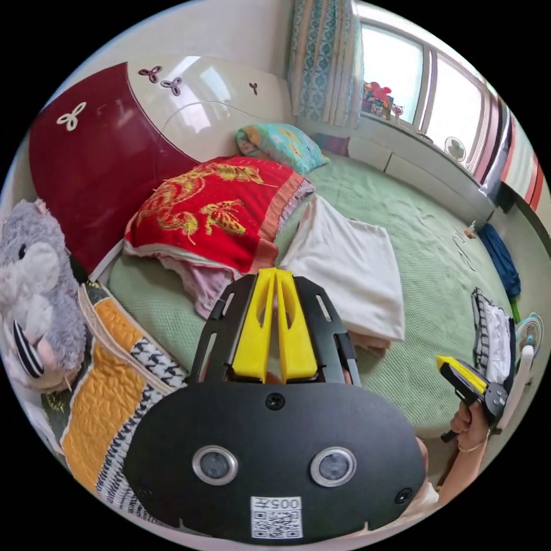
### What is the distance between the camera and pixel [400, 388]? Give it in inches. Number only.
10.5

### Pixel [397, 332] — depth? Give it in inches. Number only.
11.7

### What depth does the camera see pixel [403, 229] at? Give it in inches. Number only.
23.4

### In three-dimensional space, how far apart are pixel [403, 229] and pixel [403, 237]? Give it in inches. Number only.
3.3

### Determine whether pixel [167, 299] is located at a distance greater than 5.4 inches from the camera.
Yes

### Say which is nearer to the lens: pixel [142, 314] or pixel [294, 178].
pixel [142, 314]

